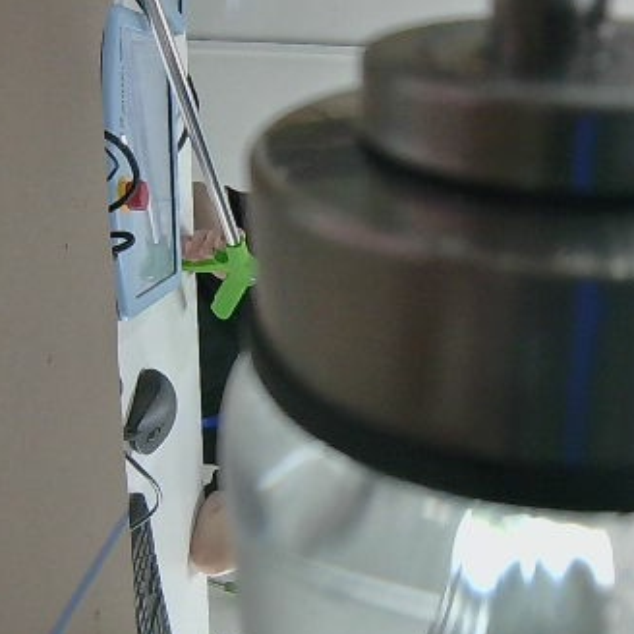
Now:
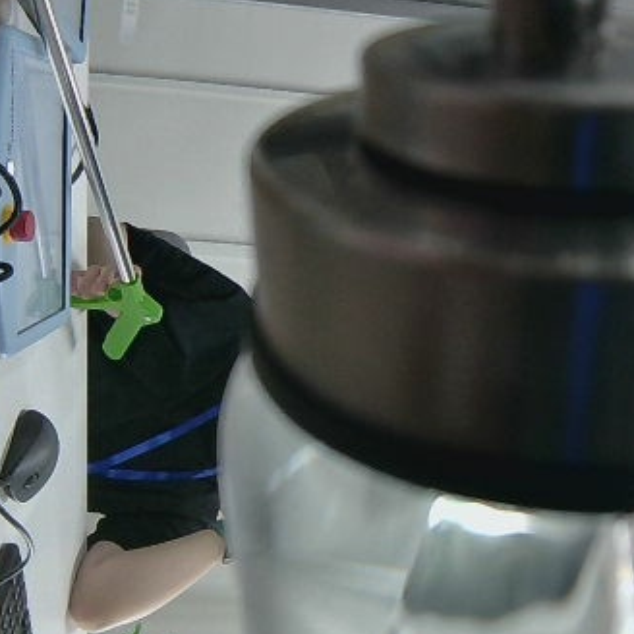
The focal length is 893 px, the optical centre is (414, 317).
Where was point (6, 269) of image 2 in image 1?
[128, 238]
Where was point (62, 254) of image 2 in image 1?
[172, 220]
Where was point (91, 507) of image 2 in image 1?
[207, 459]
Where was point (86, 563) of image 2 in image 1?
[203, 512]
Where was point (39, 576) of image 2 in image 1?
[165, 524]
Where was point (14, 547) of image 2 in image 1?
[141, 497]
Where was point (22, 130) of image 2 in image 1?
[132, 103]
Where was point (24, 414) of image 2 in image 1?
[144, 373]
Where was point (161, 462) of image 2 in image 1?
hidden
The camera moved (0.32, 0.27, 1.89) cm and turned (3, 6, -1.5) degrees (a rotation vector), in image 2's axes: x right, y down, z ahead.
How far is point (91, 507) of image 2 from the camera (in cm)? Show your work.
Same point in image 1: (207, 459)
Lens distortion: small
With the camera's turn undone = (207, 459) rotated by (-3, -6, 1.5) degrees = (99, 506)
Shift in x = 99 - 91 = 8 px, too small to triangulate
Depth ≈ 139.7 cm
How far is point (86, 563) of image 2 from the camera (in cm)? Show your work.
Same point in image 1: (203, 512)
Lens distortion: small
With the camera's turn undone = (203, 512) rotated by (-3, -6, 1.5) degrees = (92, 562)
Shift in x = 92 - 86 = 6 px, too small to triangulate
Depth ≈ 128.9 cm
